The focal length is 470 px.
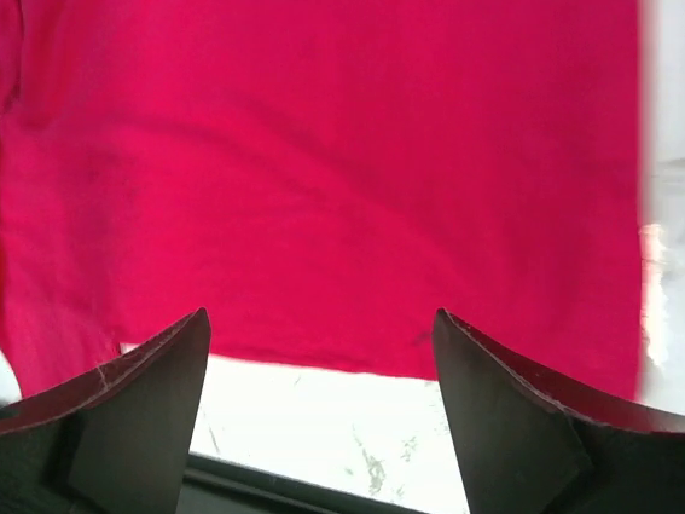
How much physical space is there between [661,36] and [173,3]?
30.7 cm

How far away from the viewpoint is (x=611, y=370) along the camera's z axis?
0.246m

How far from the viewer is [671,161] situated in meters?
0.224

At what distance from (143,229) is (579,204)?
1.045 feet

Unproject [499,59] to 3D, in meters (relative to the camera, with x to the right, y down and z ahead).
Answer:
(0.082, -0.103, 0.249)

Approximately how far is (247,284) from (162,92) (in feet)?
0.529

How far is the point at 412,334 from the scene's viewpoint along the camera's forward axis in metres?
0.292

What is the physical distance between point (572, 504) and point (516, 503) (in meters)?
0.022

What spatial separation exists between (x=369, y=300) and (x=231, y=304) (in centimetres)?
11.3

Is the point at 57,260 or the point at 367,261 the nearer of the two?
the point at 367,261

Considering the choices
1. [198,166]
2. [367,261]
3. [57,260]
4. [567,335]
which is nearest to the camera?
[567,335]

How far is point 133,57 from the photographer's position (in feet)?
1.191

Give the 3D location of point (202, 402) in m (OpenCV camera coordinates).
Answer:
(-0.116, 0.120, 0.387)

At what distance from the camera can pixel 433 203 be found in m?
0.275

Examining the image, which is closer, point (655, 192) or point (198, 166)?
point (655, 192)

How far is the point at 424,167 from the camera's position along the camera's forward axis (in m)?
0.275

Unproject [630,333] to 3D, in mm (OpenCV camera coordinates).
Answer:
(145, 38, 241)

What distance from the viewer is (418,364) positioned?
293mm

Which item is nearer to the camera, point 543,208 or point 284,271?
point 543,208

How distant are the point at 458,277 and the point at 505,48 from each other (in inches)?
4.90

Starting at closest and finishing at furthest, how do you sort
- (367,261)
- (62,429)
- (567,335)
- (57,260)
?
(62,429), (567,335), (367,261), (57,260)

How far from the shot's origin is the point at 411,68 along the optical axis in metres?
0.270

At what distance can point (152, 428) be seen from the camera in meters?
0.099
